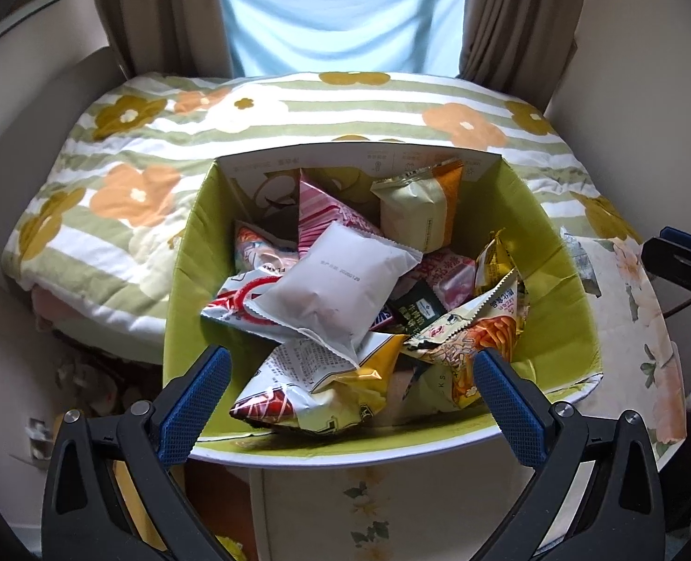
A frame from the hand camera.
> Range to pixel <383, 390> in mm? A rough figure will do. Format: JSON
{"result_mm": 161}
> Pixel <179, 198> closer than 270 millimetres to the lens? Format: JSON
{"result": false}
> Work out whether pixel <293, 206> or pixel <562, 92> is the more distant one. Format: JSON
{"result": "pixel <562, 92>"}
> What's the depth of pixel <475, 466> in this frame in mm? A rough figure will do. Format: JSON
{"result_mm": 212}
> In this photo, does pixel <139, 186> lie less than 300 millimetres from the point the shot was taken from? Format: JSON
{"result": false}
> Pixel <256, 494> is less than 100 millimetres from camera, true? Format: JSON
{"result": false}
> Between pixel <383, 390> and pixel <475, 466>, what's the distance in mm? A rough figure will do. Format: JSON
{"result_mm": 160}
